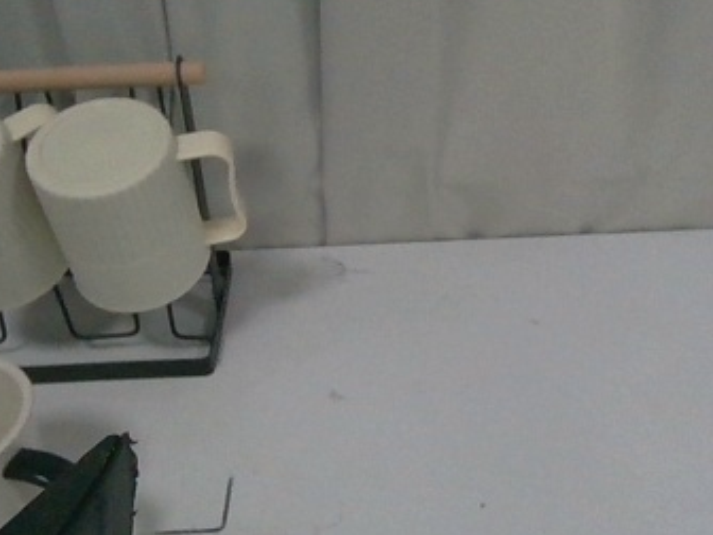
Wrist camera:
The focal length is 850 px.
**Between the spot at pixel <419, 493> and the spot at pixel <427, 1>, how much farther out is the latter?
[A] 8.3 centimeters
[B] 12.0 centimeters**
A

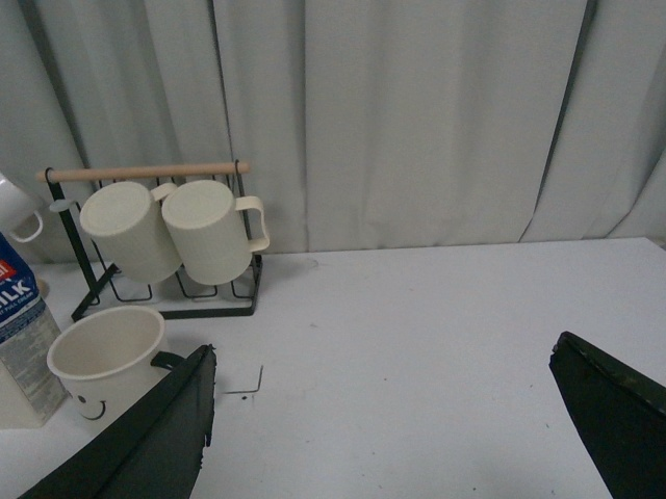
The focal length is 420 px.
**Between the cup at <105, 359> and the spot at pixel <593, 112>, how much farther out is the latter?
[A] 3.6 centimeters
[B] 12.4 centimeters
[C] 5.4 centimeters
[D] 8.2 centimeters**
B

